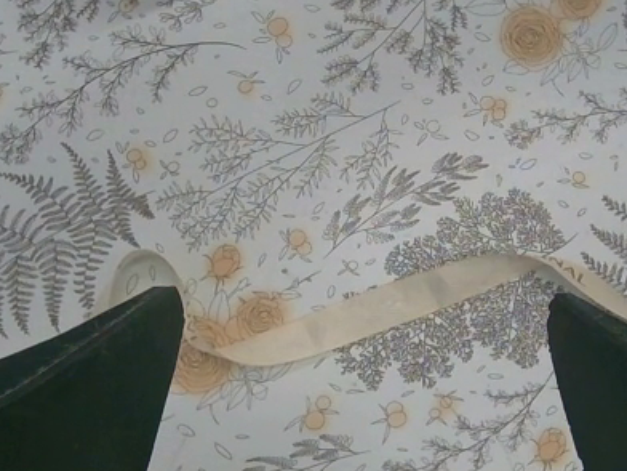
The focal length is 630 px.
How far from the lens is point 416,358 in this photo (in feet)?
1.203

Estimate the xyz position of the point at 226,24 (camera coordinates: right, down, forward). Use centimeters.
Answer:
(-5.3, -12.9, 39.0)

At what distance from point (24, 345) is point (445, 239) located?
25.5cm

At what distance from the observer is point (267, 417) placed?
36.9 cm

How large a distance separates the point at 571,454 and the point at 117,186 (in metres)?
0.313

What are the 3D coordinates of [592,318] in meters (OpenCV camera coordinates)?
(0.055, 0.016, 0.118)

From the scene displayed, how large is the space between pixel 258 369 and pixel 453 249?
135 mm

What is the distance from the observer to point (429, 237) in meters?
0.372

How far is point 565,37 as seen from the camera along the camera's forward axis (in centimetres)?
37.8

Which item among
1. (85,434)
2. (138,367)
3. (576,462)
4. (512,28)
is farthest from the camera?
(512,28)

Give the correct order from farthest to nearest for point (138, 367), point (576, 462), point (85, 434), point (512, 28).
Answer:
1. point (512, 28)
2. point (576, 462)
3. point (138, 367)
4. point (85, 434)

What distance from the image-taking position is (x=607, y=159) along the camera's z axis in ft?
1.215

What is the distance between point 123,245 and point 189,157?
6.5 centimetres

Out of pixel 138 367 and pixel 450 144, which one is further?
pixel 450 144

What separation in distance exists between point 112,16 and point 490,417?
33.2cm

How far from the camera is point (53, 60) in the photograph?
394 mm

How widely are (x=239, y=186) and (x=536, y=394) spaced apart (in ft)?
0.708

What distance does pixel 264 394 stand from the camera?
14.57 inches

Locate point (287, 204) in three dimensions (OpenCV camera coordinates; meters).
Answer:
(-0.015, -0.019, 0.379)

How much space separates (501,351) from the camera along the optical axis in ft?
1.195

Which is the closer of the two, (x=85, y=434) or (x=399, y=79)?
(x=85, y=434)

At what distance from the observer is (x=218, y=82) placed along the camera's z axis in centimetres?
38.7

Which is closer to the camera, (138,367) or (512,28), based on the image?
(138,367)
